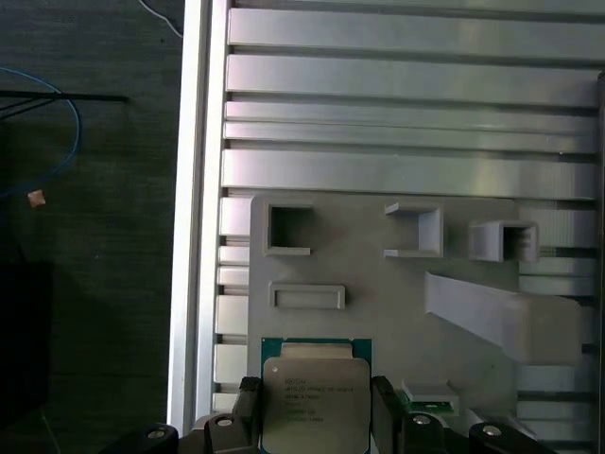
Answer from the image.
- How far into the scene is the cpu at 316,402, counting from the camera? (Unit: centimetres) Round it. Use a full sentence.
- In camera coordinates, the cpu at 316,402 has a depth of 14 centimetres.
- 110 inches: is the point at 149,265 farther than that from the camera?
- no
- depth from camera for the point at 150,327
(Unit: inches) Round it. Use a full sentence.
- From where the picture was taken, the point at 150,327 is about 44 inches away.
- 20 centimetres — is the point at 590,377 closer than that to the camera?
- no
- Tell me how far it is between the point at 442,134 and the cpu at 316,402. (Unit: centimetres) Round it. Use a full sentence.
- distance from the point at 442,134 to the cpu at 316,402 is roughly 25 centimetres
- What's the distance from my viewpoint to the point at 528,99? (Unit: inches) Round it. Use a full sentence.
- The point at 528,99 is at a depth of 12 inches.
